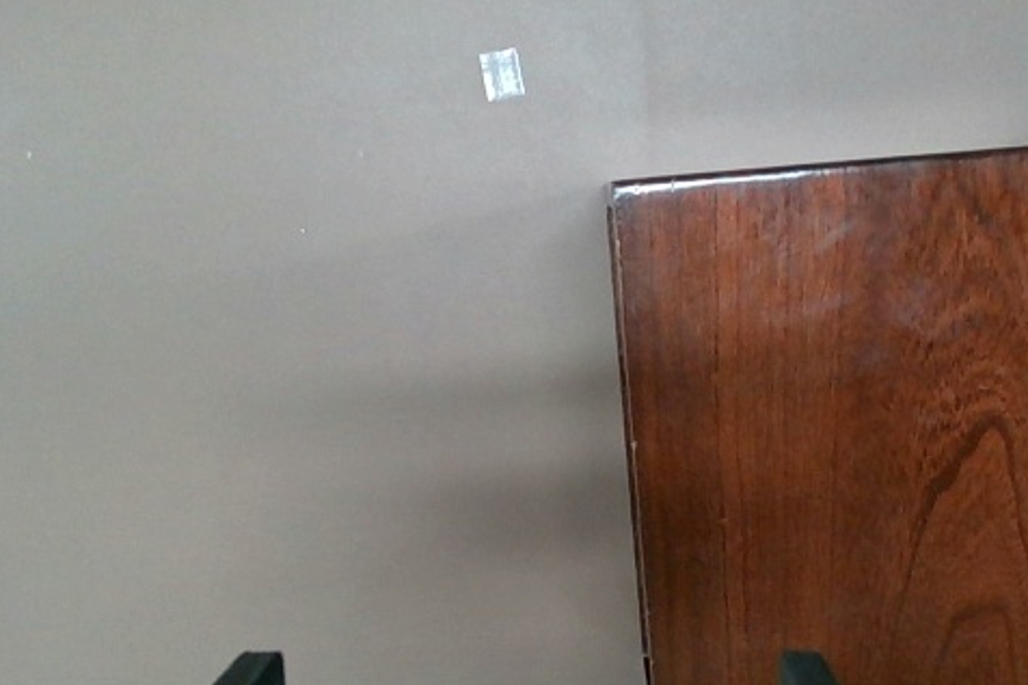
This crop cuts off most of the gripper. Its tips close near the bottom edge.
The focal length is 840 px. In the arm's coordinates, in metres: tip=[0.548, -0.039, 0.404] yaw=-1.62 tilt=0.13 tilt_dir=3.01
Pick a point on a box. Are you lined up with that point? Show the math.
Box: at (925, 478)
Where the gripper would land: (575, 319)
Gap right in the picture ≈ 0.157 m
Gap up in the picture ≈ -0.038 m
Picture right, in the arm's axes = (cos(yaw), sin(yaw)) = (cos(-1.62), sin(-1.62)) = (-0.049, -0.999)
Picture up, in the arm's axes = (-sin(yaw), cos(yaw)) = (0.999, -0.049)
Move = gap right × picture right + gap up × picture up = 0.157 × (-0.049, -0.999) + (-0.038) × (0.999, -0.049) = (-0.046, -0.155) m
New position = tip + move = (0.548, -0.039) + (-0.046, -0.155) = (0.502, -0.194) m
Distance to move = √((-0.046)² + (-0.155)²) = 0.162 m
Lined up (within 0.02 m)? 0.162 ≥ 0.02, so no
